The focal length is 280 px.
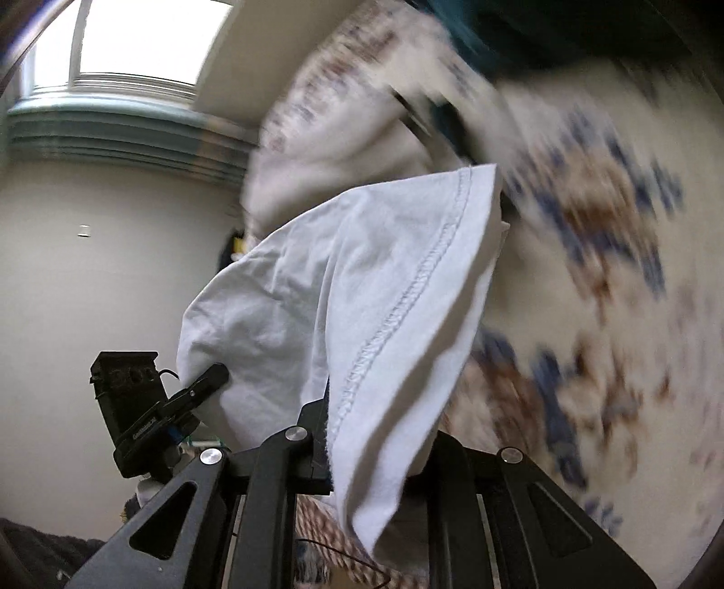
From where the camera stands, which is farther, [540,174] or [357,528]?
[540,174]

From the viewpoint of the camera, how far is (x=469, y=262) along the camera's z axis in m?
0.081

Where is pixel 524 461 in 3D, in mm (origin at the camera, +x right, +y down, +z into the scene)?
(46, 46, 62)

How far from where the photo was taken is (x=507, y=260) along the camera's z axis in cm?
30.3

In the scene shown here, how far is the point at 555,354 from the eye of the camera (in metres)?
0.244

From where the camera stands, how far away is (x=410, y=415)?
6.7 centimetres

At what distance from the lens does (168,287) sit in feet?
5.564

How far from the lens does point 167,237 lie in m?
1.683

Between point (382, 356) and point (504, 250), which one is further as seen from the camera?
point (504, 250)

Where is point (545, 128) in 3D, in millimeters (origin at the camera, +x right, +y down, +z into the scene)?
(221, -216, 241)

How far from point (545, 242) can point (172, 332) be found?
2201mm

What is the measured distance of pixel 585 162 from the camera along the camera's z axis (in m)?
0.210

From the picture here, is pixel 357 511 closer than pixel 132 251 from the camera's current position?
Yes

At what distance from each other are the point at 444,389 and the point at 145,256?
2268 mm

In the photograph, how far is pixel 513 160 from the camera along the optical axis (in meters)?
0.287

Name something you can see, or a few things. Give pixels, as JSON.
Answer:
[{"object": "soft white cotton garment", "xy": [362, 281]}, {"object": "bright window", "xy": [135, 41]}]

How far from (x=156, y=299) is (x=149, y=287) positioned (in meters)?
0.110

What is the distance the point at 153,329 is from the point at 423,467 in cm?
219.0
